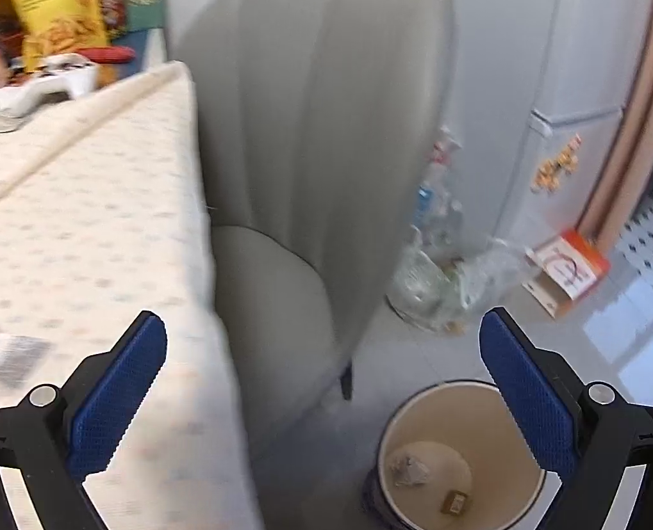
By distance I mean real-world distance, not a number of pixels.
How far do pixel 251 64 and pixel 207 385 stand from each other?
1.655 ft

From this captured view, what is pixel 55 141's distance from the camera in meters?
0.344

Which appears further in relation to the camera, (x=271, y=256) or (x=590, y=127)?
(x=590, y=127)

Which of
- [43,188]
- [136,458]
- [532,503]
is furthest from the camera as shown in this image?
[532,503]

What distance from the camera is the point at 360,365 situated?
1.001 m

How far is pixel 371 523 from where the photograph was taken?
28.79 inches

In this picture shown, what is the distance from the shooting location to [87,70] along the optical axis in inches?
16.86

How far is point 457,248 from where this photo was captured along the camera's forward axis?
1085mm

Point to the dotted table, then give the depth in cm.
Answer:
(52,242), 26.4 cm

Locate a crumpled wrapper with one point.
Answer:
[408,466]

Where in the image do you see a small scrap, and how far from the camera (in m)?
(454, 501), 0.593 m

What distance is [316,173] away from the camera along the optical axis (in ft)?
1.824

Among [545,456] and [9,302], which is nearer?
[545,456]

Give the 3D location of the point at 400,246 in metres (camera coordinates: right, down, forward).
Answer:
(0.083, -0.020, 0.437)

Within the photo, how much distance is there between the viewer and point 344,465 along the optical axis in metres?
0.825

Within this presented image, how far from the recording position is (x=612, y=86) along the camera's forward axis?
0.759 m

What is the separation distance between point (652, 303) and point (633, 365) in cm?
32.6

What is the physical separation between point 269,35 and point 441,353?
87.1 cm

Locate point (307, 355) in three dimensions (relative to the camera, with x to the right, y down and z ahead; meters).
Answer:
(-0.026, 0.128, 0.544)

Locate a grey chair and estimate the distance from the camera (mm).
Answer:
(322, 152), 532 mm

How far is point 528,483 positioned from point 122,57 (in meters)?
0.925
